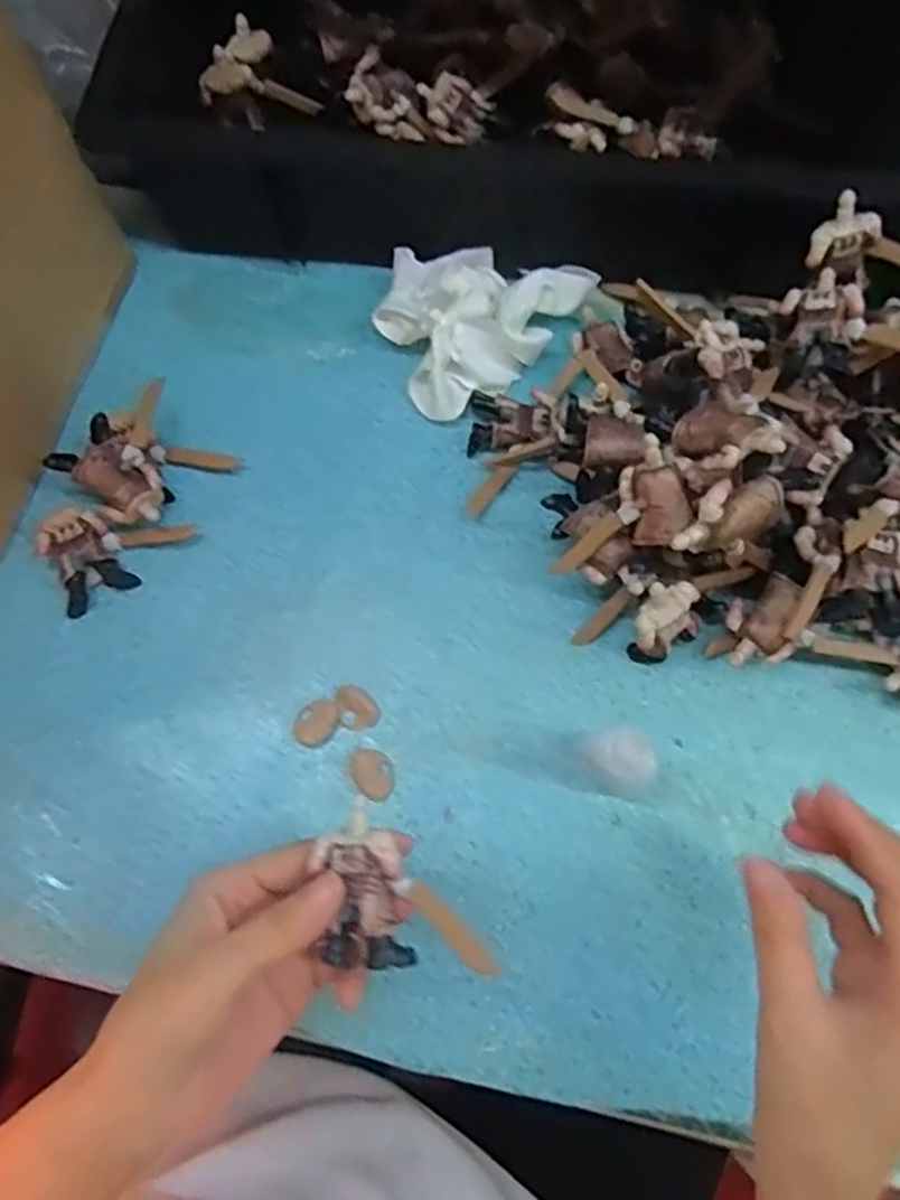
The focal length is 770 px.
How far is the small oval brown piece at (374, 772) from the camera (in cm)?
37.9
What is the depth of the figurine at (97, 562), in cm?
41.3
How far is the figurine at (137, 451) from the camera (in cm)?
41.8
